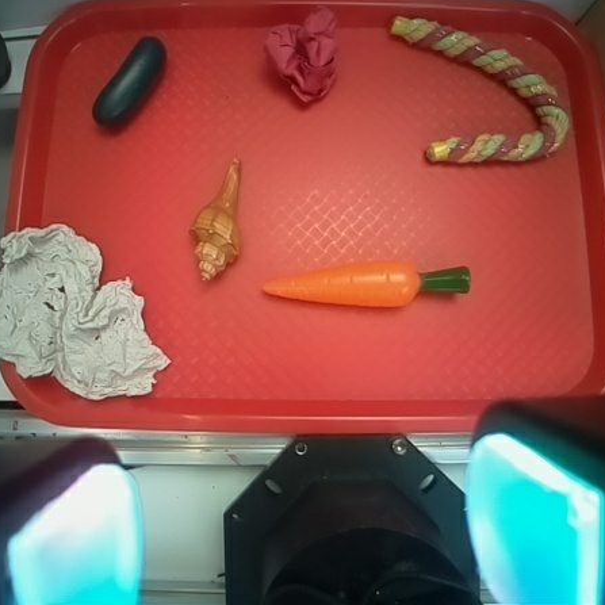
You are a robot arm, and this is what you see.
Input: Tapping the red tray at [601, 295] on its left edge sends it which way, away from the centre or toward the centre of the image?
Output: Away from the centre
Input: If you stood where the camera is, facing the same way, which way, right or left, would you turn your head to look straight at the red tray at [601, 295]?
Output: Right
